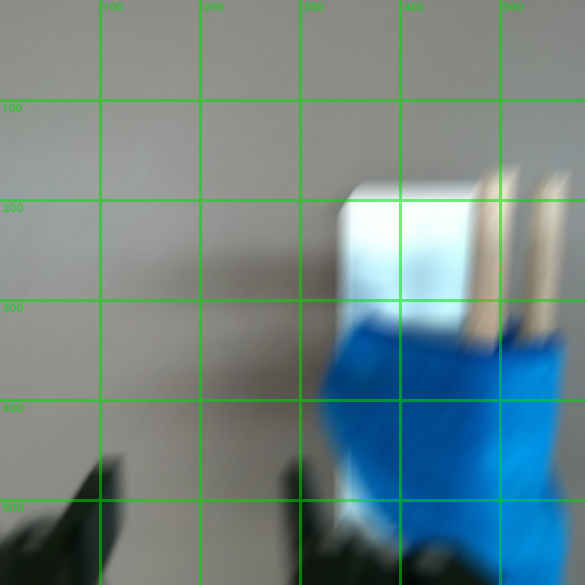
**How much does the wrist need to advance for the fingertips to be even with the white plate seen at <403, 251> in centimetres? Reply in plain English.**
Approximately 20.4 cm.

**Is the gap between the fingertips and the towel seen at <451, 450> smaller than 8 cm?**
Nope

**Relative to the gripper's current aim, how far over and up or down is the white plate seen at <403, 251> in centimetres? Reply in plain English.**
12.4 cm to the right and 8.5 cm up, roughly.

